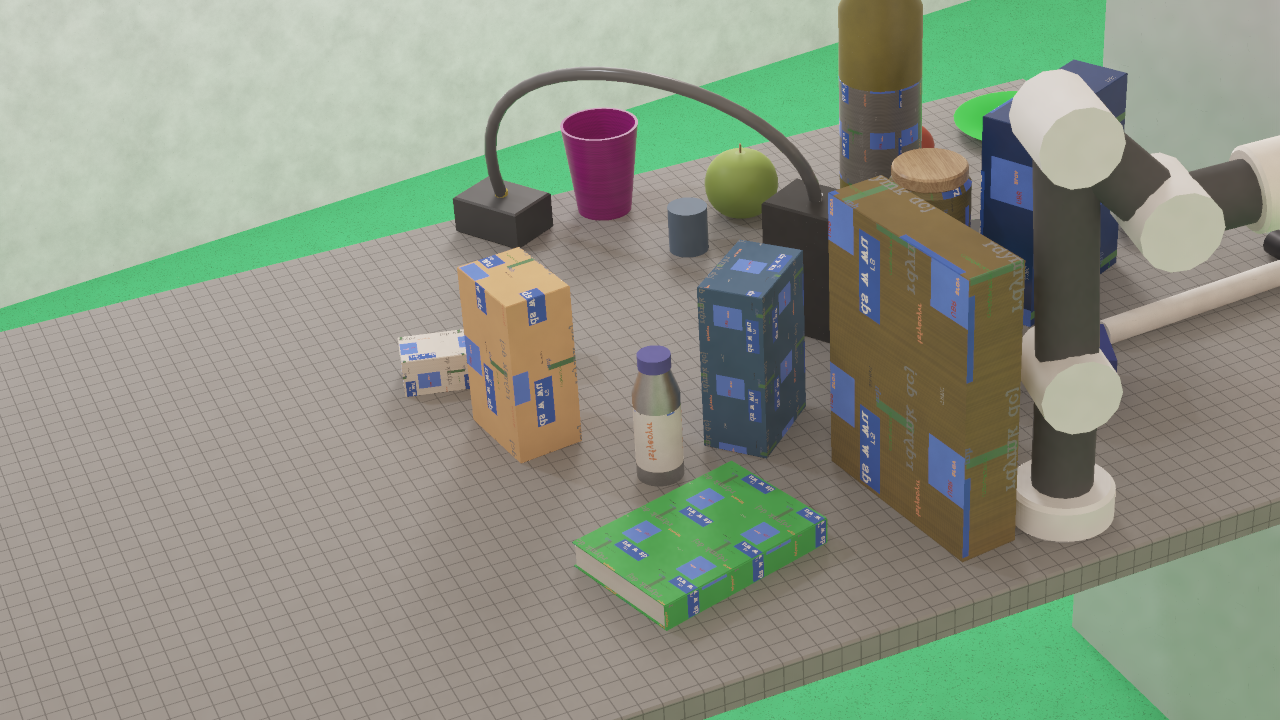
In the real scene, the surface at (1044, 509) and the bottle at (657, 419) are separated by 0.34 m, point to point.
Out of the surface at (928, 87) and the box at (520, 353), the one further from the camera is the surface at (928, 87).
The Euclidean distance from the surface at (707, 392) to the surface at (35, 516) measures 0.62 m.
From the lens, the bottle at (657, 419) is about 1.98 m away.
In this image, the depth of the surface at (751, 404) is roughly 2.02 m.
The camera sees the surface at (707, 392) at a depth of 2.04 m.
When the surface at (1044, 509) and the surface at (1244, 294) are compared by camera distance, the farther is the surface at (1244, 294).
